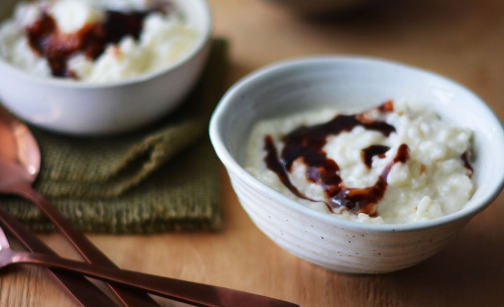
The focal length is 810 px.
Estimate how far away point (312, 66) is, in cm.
40.1
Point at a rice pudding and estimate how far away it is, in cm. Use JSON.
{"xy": [365, 163], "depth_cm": 34.9}
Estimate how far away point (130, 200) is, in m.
0.403
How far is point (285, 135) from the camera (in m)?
0.388
